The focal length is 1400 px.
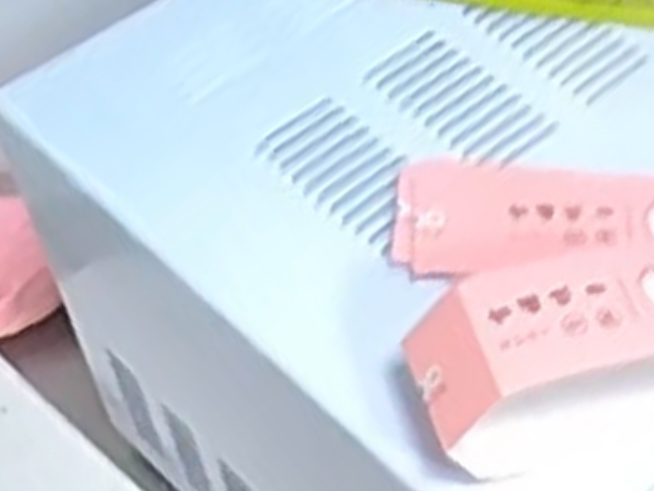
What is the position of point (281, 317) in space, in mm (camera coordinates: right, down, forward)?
(-15, 26, 502)

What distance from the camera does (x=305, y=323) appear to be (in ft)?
1.638

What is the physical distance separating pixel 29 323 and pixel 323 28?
0.301 m

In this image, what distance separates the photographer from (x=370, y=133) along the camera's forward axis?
1.808 feet

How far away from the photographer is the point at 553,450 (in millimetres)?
461

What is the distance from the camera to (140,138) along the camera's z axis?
0.559 m

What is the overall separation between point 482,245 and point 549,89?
0.090 metres

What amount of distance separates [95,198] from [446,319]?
0.171m

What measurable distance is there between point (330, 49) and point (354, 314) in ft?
0.432

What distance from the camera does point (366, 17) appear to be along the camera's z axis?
1.940ft

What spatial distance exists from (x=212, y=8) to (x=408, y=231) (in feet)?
0.492

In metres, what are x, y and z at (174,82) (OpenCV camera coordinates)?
(-0.059, -0.064, 0.577)

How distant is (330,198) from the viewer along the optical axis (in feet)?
1.748

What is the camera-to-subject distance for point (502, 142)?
54.2cm

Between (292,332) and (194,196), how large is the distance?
2.87 inches

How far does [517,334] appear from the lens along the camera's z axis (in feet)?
1.386

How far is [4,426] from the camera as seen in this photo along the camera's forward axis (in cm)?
76.5

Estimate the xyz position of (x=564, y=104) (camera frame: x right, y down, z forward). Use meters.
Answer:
(0.094, -0.057, 0.555)
